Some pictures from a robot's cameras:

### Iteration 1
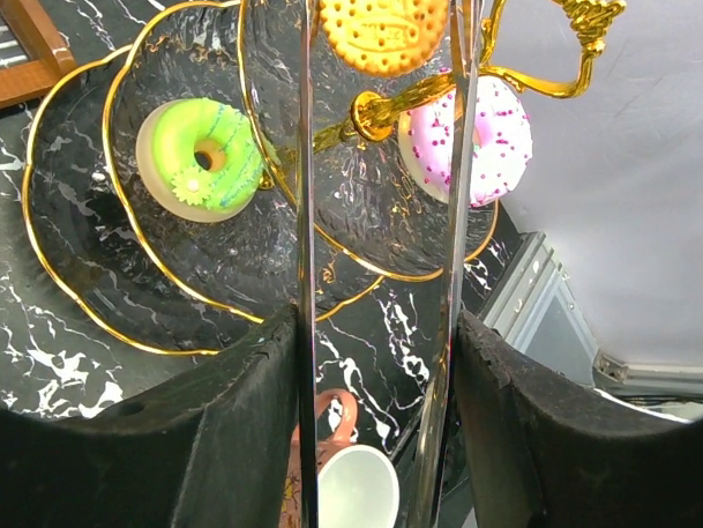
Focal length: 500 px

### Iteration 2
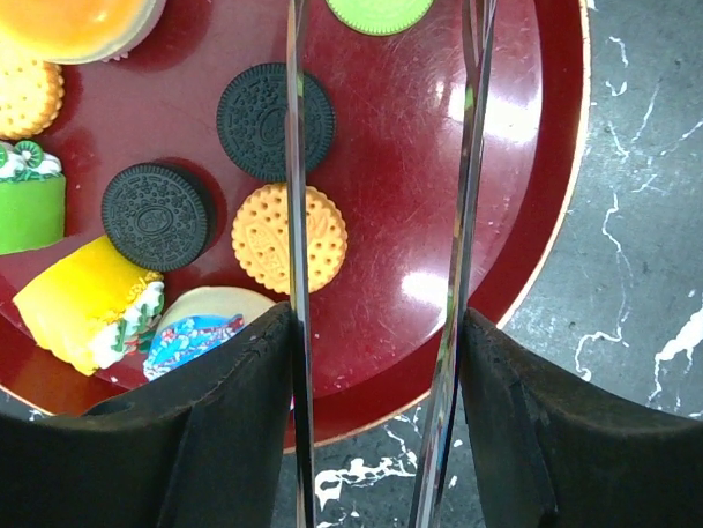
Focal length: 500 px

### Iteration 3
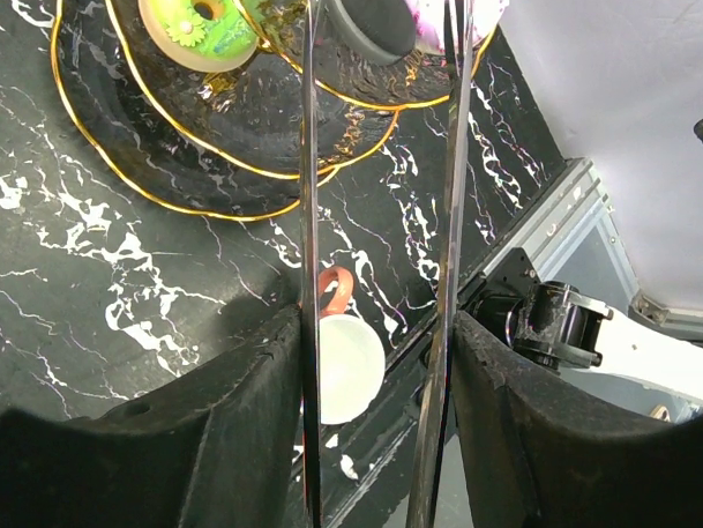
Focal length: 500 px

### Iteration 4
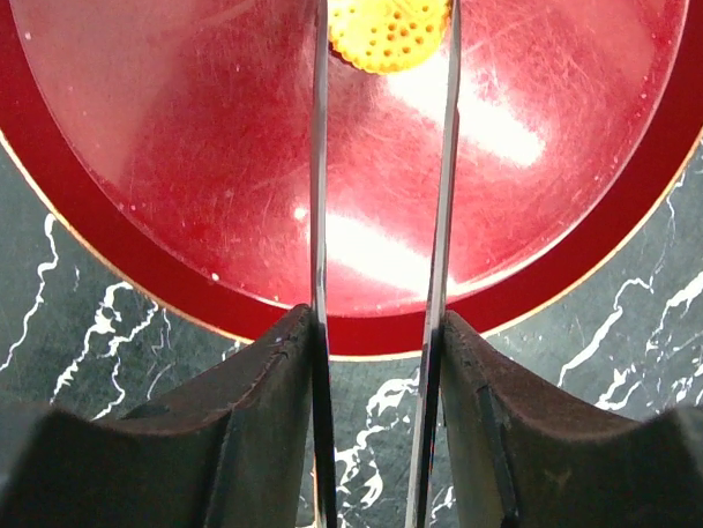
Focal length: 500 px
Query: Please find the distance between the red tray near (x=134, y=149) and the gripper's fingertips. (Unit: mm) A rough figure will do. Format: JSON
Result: {"value_mm": 133}
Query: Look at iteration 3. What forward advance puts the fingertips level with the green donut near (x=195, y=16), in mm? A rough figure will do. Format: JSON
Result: {"value_mm": 193}
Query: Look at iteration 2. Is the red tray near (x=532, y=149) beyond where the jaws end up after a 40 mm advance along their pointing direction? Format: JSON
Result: {"value": true}
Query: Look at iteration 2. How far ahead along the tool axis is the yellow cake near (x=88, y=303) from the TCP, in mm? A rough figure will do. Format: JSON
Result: {"value_mm": 27}
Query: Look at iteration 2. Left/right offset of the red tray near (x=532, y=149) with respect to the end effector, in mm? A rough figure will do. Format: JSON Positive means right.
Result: {"right_mm": 62}
